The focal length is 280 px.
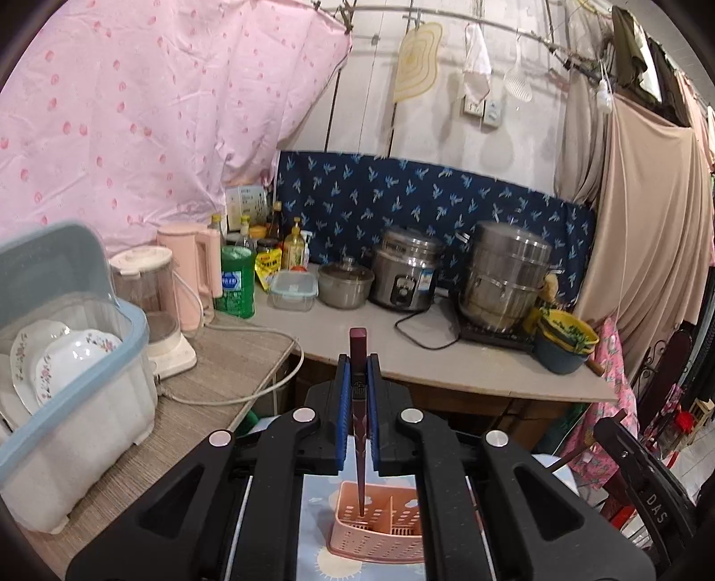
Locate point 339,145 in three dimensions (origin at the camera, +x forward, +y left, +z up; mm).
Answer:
(1111, 84, 647)

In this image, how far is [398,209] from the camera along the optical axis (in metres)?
1.071

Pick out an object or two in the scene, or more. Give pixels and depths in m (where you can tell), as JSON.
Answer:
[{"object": "pink perforated plastic utensil basket", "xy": [380, 532]}, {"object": "dark red tapered chopstick", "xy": [359, 429]}, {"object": "counter", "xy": [447, 358], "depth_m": 0.716}]

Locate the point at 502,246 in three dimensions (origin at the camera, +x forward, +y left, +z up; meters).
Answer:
(0.714, -0.417, 0.127)

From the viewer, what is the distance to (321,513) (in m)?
0.312

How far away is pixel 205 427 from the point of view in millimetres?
353

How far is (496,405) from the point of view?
749mm

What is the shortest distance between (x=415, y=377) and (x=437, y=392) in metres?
0.173

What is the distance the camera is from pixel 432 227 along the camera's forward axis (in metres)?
1.066

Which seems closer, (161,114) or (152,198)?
(161,114)

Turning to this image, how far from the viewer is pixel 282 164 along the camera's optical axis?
42.99 inches

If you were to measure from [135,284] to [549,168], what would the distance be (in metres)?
1.535

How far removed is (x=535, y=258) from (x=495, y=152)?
0.611m

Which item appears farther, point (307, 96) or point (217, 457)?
point (307, 96)

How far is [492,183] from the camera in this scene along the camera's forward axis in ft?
3.116

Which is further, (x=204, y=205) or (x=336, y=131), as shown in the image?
(x=336, y=131)

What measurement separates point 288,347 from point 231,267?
25.4 centimetres

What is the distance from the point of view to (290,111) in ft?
3.026
